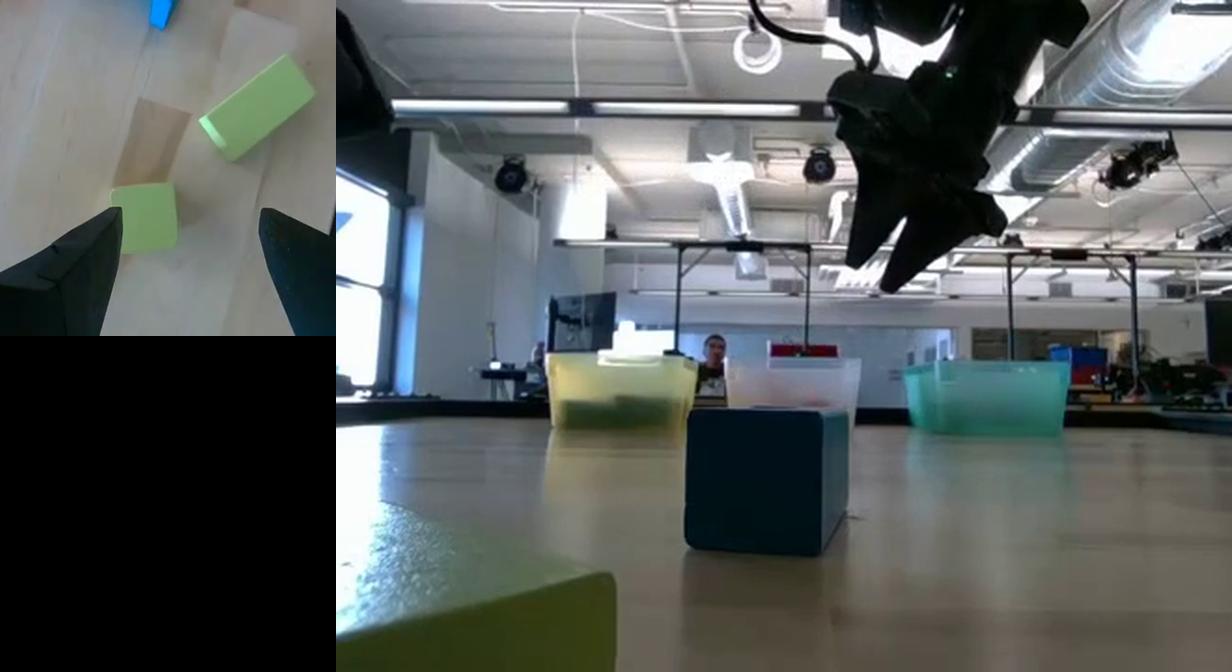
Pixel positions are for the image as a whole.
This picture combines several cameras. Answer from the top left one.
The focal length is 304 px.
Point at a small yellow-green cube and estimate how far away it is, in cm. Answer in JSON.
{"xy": [146, 217], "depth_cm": 14.2}
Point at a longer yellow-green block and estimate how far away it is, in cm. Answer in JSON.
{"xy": [258, 107], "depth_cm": 16.0}
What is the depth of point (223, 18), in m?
0.17
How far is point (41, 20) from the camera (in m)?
0.16
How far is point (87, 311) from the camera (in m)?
0.07
